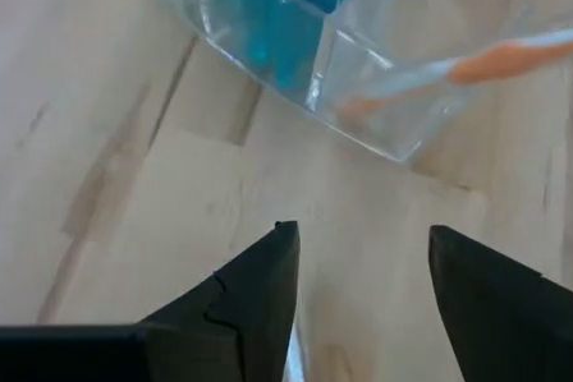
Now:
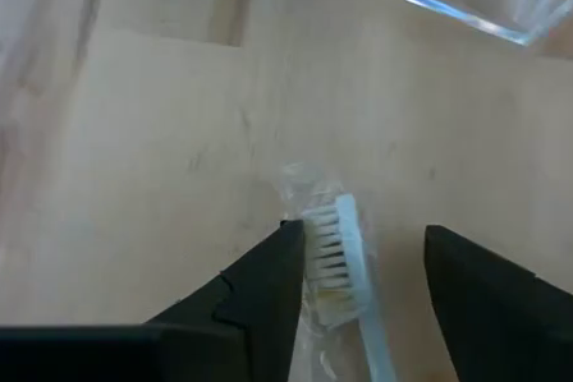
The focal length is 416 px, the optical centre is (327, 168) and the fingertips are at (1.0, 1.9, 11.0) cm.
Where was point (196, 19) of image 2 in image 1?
[220, 128]
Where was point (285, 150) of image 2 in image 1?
[259, 208]
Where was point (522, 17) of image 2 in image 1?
[401, 150]
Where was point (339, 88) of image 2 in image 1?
[295, 179]
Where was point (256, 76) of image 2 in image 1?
[249, 166]
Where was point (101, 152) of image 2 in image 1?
[156, 195]
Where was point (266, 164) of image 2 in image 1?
[248, 214]
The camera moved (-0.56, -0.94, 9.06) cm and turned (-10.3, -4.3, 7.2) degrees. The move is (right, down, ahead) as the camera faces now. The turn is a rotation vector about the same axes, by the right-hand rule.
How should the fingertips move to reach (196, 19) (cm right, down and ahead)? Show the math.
Match in image 1: (220, 128)
Lens distortion: small
With the camera's turn undone = (220, 128) rotated by (10.3, 4.3, -7.2) degrees = (241, 64)
Parallax in x = 241 - 196 = 45 px
Pixels from centre = 241 - 327 = -86 px
Depth = (focal length * move right - pixels from centre * move ahead) / parallax = (416 * (-0.56) - (-86) * 9.06) / 45 = (-232.96 - (-779.16)) / 45 = 546.2 / 45 = 12.1 cm
Right of the camera = (x - centre x) * depth / focal length = (196 - 327) * 12.1 / 416 = -3.8 cm
Down from the camera = (y - centre y) * depth / focal length = (19 - 168) * 12.1 / 416 = -4.3 cm
From the fingertips = (right, down, depth) - fingertips = (-3.8, -4.3, 12.1) - (1.0, 1.9, 11.0) = (-4.8, -6.2, 1.1) cm
Between the fingers? no
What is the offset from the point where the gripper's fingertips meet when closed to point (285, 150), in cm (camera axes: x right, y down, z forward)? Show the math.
Match in image 1: (259, 208)
Lens distortion: small, but the parallax is too slight for a reliable depth
Depth ≈ 11.3 cm
Right of the camera = (x - centre x) * depth / focal length = (285 - 327) * 11.3 / 416 = -1.1 cm
Down from the camera = (y - centre y) * depth / focal length = (150 - 168) * 11.3 / 416 = -0.5 cm
From the fingertips = (right, down, depth) - fingertips = (-1.1, -0.5, 11.3) - (1.0, 1.9, 11.0) = (-2.1, -2.4, 0.3) cm
Between the fingers? no
